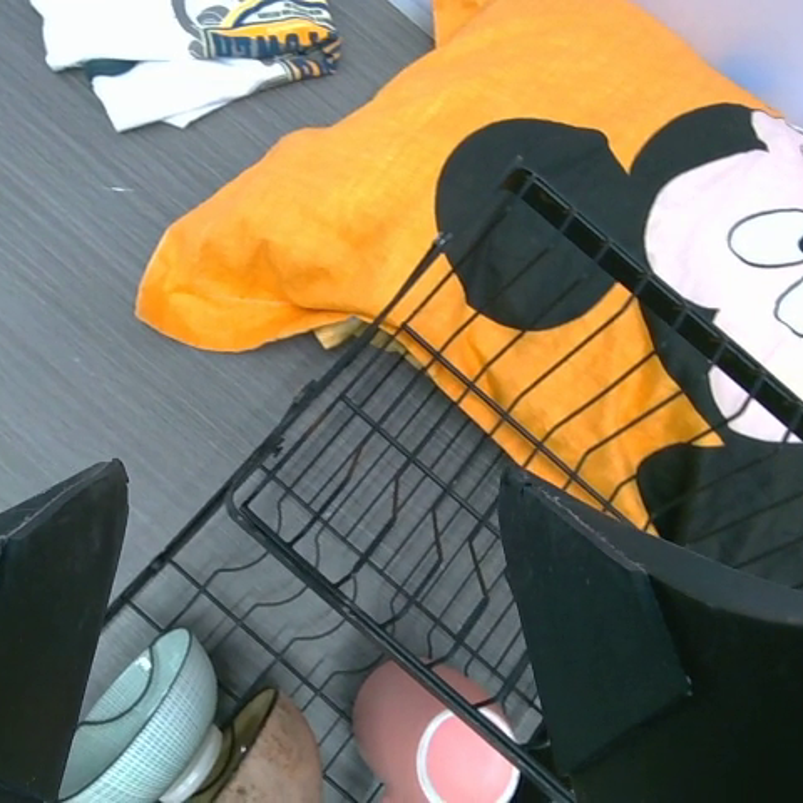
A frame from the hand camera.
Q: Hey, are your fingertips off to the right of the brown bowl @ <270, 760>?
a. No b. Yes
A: b.
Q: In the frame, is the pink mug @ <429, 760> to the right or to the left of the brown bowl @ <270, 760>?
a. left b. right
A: b.
